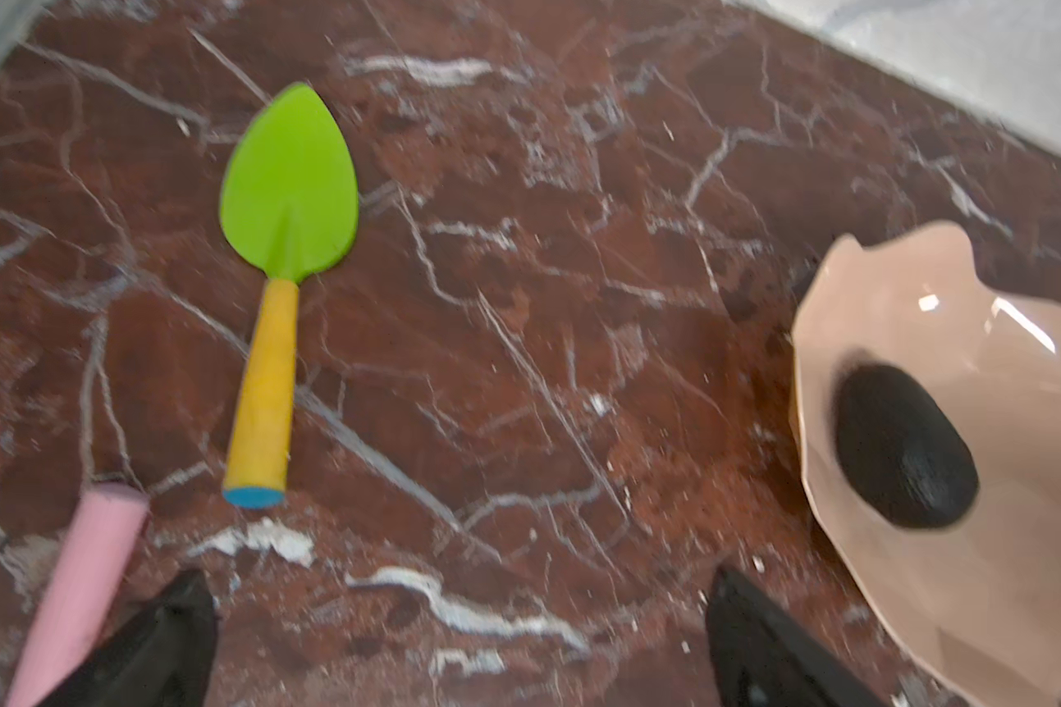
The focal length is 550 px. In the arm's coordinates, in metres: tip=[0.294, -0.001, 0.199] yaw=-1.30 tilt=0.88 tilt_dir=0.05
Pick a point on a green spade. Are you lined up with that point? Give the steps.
Green spade: at (290, 187)
Where the gripper would land if lowered straight down: (349, 553)
Gap right in the picture ≈ -0.046 m
Gap up in the picture ≈ 0.174 m
Picture right, in the arm's axes = (cos(yaw), sin(yaw)) = (cos(-1.30), sin(-1.30)) = (0.267, -0.964)
Picture up, in the arm's axes = (-sin(yaw), cos(yaw)) = (0.964, 0.267)
Move = gap right × picture right + gap up × picture up = -0.046 × (0.267, -0.964) + 0.174 × (0.964, 0.267) = (0.155, 0.091) m
Target = tip + move = (0.294, -0.001) + (0.155, 0.091) = (0.449, 0.090) m
Length of the move = √(0.155² + 0.091²) = 0.180 m
Lined up (within 0.02 m)? 0.180 ≥ 0.02, so no
